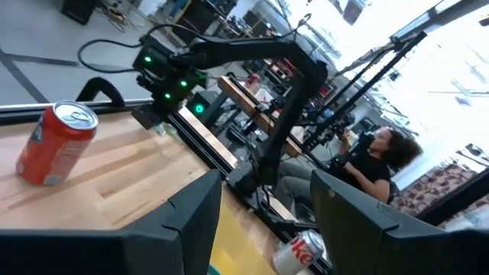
forward TCP travel left to the red can at pixel (63,134)	203 mm.
the red can at pixel (63,134) horizontal side vs hand	Left.
